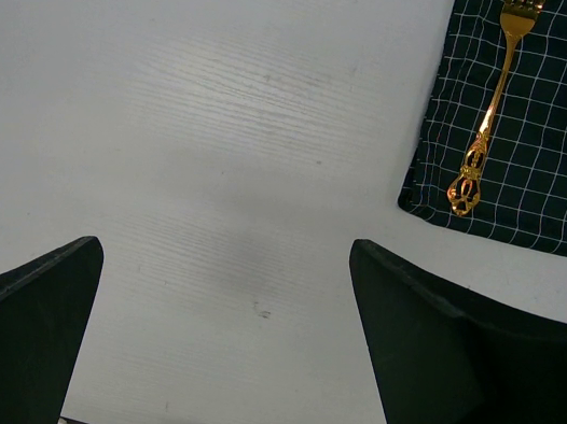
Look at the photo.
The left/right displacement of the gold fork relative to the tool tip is 0.21 meters right.
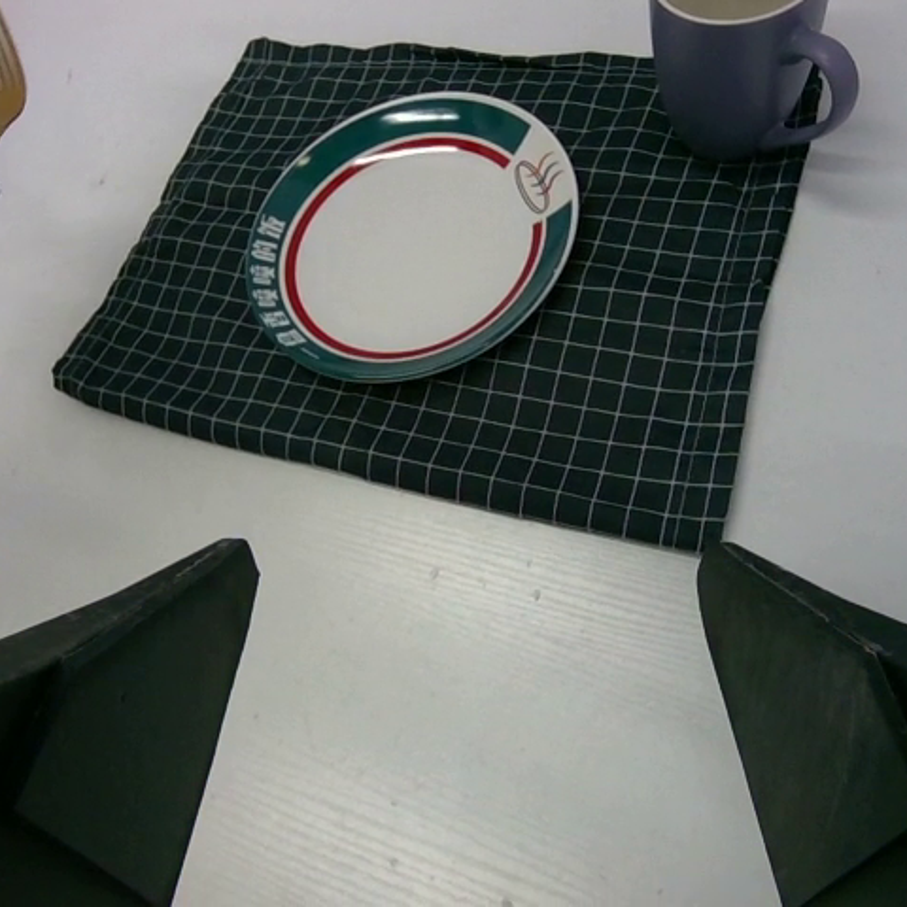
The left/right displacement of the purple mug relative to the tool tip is 0.12 meters right.
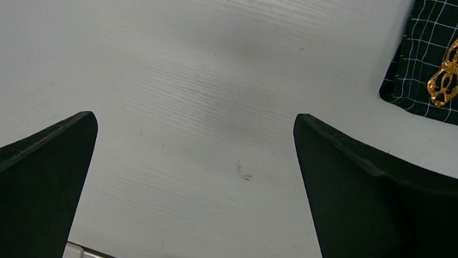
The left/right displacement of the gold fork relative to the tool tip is 0.20 meters right.
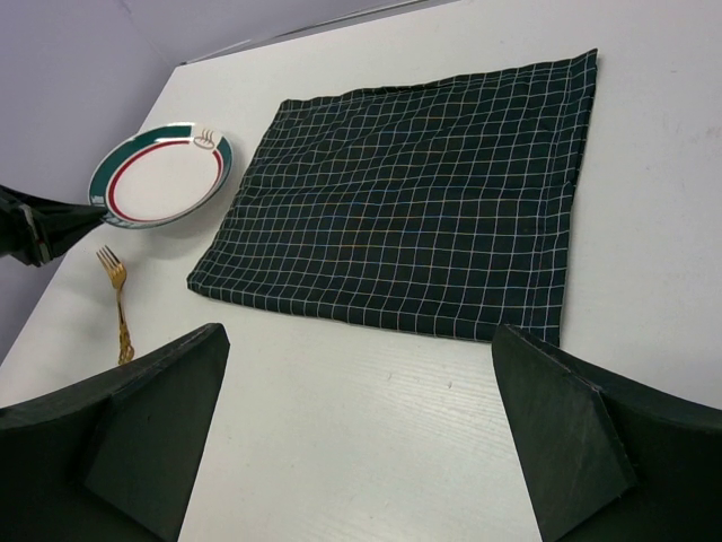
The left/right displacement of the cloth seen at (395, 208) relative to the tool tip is 0.04 meters right.
